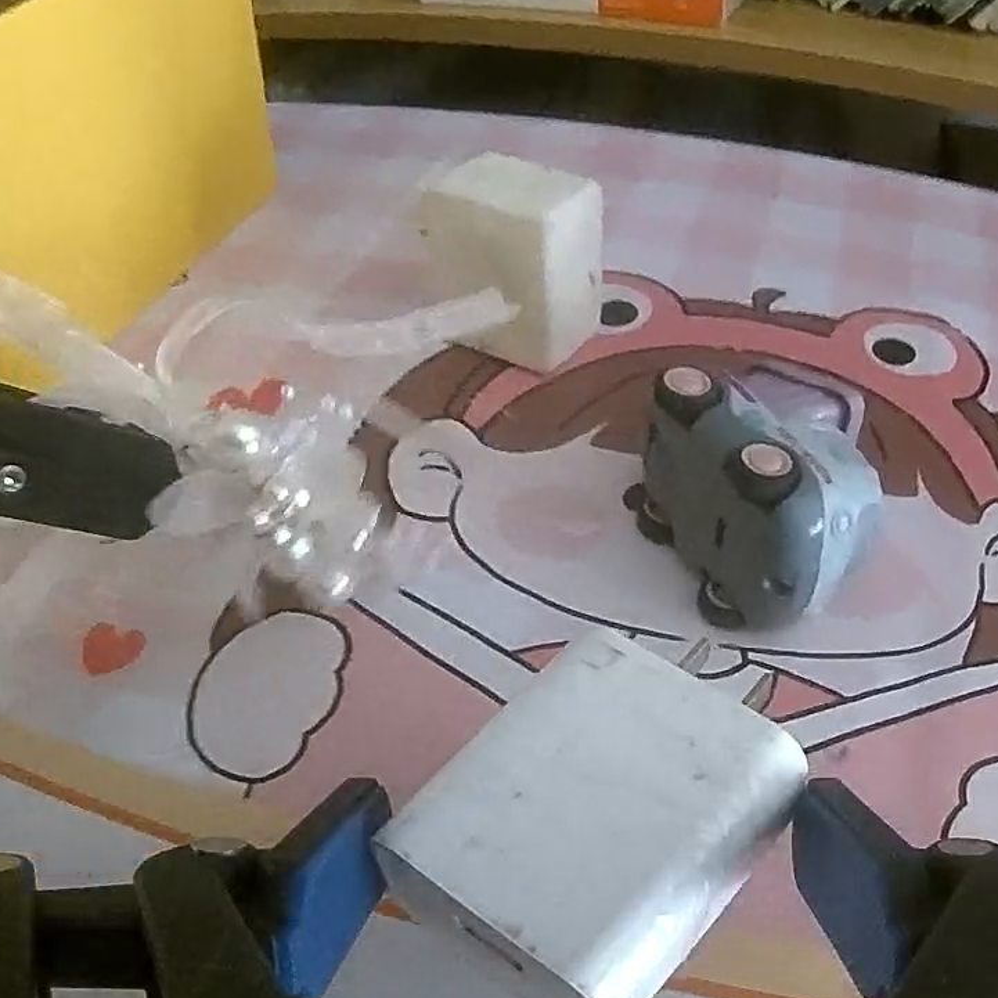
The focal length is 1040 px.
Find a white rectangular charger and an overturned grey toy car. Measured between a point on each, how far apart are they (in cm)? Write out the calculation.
White rectangular charger: at (605, 836), depth ≈ 12.7 cm
Overturned grey toy car: at (752, 496), depth ≈ 20.5 cm
Gap in the image plane ≈ 5.6 cm
Depth gap = 20.5 − 12.7 = 7.8 cm
Distance = √(gap in the image plane² + depth gap²) = √(5.6² + 7.8²) = 9.6 cm
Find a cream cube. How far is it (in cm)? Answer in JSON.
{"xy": [512, 252], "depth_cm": 27.1}
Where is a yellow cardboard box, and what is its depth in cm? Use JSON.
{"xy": [67, 143], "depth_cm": 26.6}
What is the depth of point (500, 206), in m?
0.265
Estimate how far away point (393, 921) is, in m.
0.183
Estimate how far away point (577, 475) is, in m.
0.266
